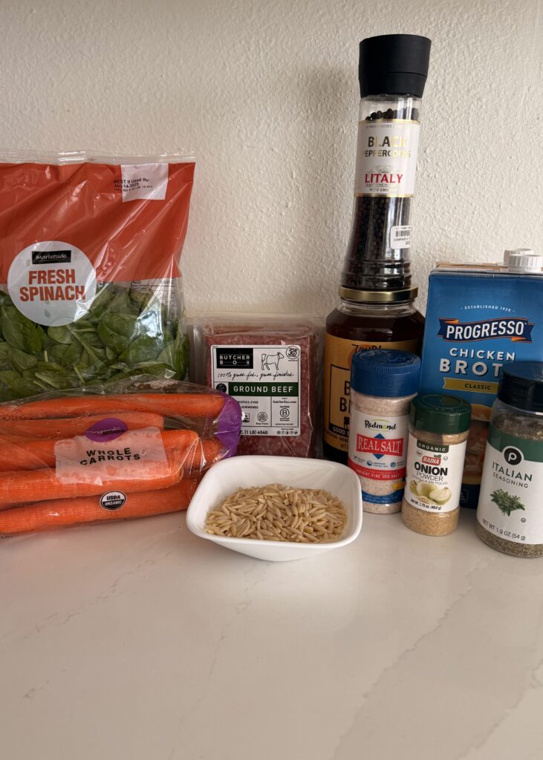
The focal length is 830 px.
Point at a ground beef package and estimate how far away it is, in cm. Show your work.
Location: (265, 378)
Endpoints: (229, 317), (313, 455)
Apparent span = √((313 − 229)² + (455 − 317)²) = 162 px
Physical span ≈ 13.9 cm
Depth = focal length × physical span ÷ apparent span = 830 × 13.9 ÷ 162 = 71.2 cm
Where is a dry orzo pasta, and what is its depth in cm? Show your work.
Location: (279, 515)
Endpoints: (208, 515), (346, 515)
Apparent span = 346 − 208 = 138 px
Physical span ≈ 10.3 cm
Depth = focal length × physical span ÷ apparent span = 830 × 10.3 ÷ 138 = 61.9 cm
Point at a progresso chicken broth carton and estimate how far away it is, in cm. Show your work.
Location: (478, 344)
Endpoints: (461, 504), (489, 266)
Apparent span = √((489 − 461)² + (504 − 266)²) = 240 px
Physical span ≈ 18.0 cm
Depth = focal length × physical span ÷ apparent span = 830 × 18.0 ÷ 240 = 62.2 cm
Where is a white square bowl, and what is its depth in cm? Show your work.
Location: (284, 476)
Endpoints: (191, 502), (361, 499)
Apparent span = √((361 − 191)² + (502 − 499)²) = 170 px
Physical span ≈ 13.5 cm
Depth = focal length × physical span ÷ apparent span = 830 × 13.5 ÷ 170 = 65.9 cm
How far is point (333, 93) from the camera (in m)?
0.687
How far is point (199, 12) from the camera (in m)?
0.678
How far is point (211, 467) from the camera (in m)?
0.655
